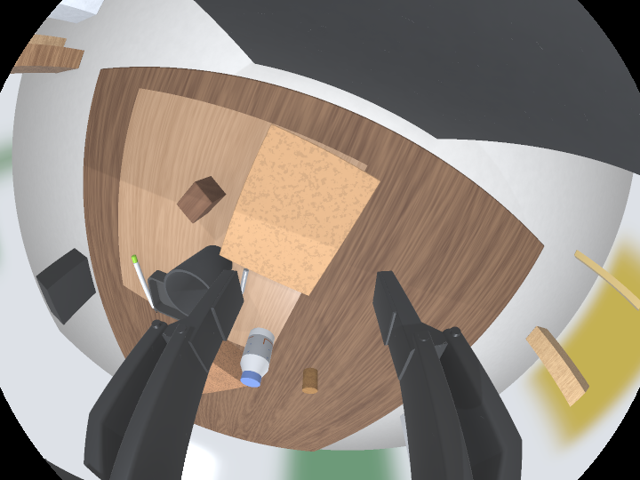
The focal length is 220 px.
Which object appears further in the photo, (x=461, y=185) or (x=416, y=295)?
(x=416, y=295)

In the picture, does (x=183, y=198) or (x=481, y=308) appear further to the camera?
(x=481, y=308)

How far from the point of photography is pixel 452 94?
1.301 ft

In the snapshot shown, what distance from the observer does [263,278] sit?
0.299 meters

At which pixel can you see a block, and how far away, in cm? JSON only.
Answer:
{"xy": [201, 198], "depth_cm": 21.0}

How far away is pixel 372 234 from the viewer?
27.1 centimetres

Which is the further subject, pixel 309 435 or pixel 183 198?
pixel 309 435

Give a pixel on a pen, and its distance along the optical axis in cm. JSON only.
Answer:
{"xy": [142, 279], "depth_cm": 29.9}

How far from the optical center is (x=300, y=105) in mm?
208

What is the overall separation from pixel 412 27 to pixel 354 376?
2.266 ft

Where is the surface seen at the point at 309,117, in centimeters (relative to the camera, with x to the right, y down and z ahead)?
(-1.1, -13.4, 21.5)

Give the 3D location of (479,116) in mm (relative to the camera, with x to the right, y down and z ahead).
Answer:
(427, -332, 410)

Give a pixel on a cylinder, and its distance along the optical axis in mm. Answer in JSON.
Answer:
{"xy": [309, 380], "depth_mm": 362}

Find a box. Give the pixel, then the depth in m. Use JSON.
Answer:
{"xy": [295, 211], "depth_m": 0.215}

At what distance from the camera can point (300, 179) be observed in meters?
0.201

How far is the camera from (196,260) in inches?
8.82

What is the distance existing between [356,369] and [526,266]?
41.2 cm

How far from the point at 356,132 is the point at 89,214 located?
1.624 feet

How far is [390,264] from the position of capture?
290 mm

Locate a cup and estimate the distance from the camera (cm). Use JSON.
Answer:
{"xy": [188, 285], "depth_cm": 25.0}

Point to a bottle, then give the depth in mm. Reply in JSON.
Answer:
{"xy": [256, 356], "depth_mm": 287}

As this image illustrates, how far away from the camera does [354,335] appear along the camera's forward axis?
0.349m

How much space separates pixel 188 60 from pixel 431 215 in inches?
49.17
